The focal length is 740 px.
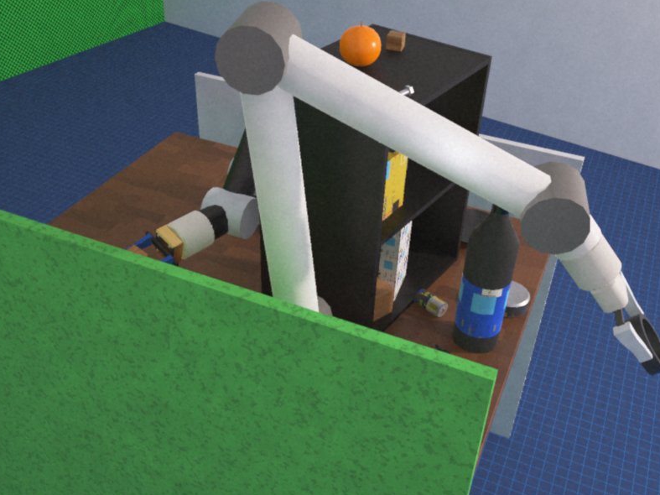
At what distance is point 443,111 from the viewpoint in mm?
1468

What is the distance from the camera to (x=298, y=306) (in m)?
0.968

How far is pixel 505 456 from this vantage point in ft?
7.586

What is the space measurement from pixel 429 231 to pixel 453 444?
2.422 ft

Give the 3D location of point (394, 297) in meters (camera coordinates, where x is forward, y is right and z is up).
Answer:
(1.490, 0.130, -0.101)

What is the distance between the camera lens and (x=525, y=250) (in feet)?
5.492

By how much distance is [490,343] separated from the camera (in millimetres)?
1387

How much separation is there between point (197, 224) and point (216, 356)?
394 millimetres

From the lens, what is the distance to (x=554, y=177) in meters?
1.028

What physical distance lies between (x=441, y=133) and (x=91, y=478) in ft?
3.174

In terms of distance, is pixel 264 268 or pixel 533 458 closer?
pixel 264 268

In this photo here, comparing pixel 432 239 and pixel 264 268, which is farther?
pixel 432 239

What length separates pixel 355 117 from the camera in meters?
0.982

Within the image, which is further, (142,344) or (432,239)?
(432,239)

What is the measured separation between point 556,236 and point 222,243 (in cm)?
84.4

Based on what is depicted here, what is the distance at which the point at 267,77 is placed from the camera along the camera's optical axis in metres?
0.952

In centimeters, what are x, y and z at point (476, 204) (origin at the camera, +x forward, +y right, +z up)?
(196.4, 39.1, 11.5)
